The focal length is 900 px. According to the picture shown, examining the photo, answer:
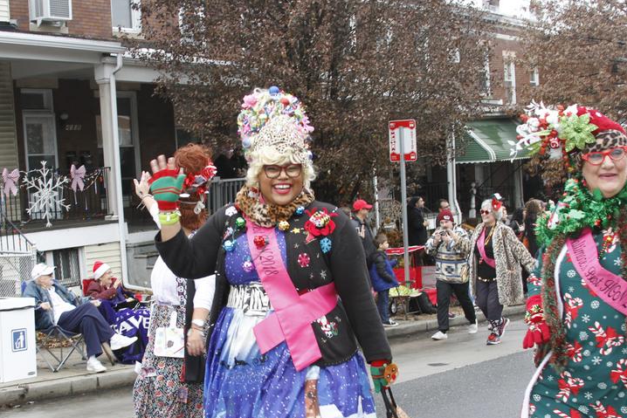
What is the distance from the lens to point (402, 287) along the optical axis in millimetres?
13689

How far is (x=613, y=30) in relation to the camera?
20.7 meters

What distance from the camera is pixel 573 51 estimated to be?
2107 centimetres

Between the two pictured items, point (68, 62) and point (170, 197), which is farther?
point (68, 62)

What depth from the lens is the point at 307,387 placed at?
3.66 meters

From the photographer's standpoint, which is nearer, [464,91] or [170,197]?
[170,197]

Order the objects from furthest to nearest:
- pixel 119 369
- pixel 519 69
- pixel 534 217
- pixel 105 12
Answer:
pixel 519 69 → pixel 105 12 → pixel 534 217 → pixel 119 369

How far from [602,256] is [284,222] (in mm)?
1314

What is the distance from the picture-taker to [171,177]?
3719 millimetres

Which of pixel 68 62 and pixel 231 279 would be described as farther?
pixel 68 62

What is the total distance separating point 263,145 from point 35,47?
1235 cm

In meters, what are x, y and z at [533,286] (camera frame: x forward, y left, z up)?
(3.89, -0.95, -0.34)

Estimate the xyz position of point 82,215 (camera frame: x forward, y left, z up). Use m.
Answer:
(16.47, 4.26, -0.13)

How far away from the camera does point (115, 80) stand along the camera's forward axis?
16565mm

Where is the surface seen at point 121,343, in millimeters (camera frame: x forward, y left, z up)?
(9892, 2132, -1495)

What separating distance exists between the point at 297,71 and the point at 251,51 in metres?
0.76

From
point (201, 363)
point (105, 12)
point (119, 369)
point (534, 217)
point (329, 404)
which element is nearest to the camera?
point (329, 404)

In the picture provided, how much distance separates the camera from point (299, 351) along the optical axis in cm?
366

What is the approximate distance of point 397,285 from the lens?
11.9 metres

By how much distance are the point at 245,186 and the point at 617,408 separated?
1.82 m

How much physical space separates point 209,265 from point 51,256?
1215 centimetres

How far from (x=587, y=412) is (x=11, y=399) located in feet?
21.7

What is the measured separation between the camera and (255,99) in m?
4.09
